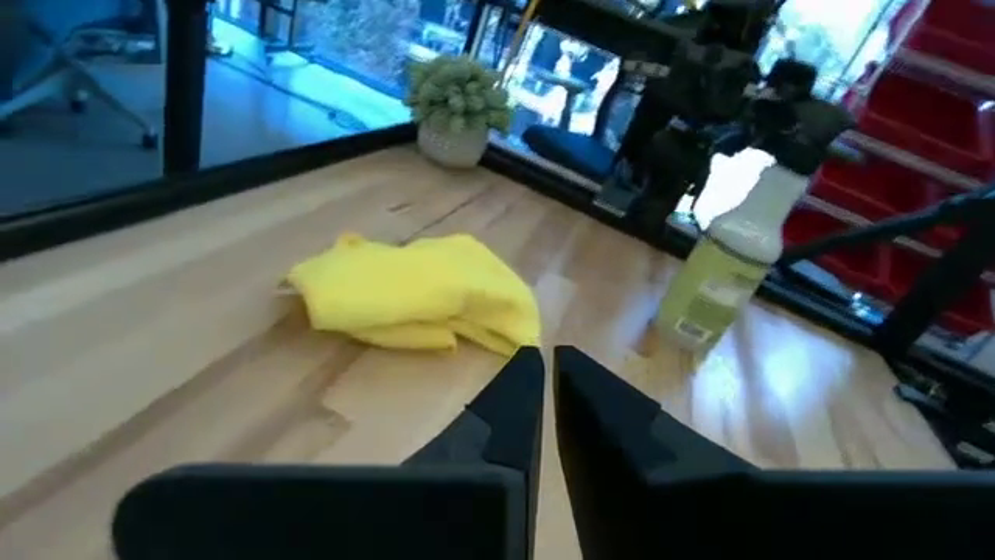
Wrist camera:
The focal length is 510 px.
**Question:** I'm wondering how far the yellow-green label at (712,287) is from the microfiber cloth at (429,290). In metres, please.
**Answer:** 0.265

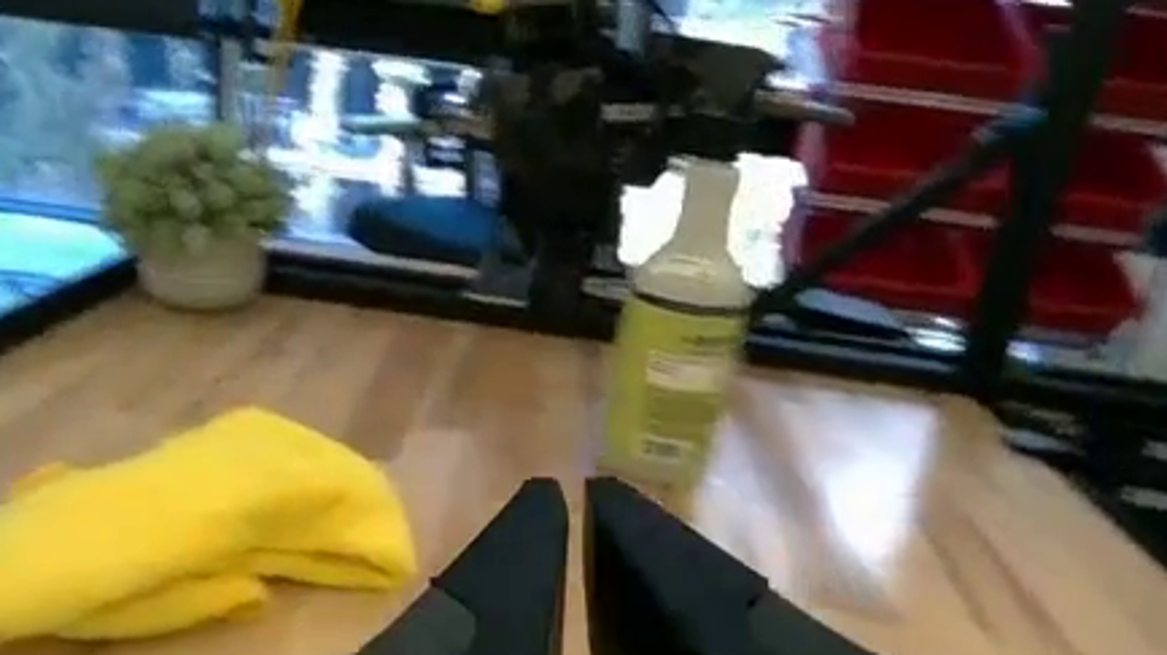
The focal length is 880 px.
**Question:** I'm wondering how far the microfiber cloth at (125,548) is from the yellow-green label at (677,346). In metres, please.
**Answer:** 0.296

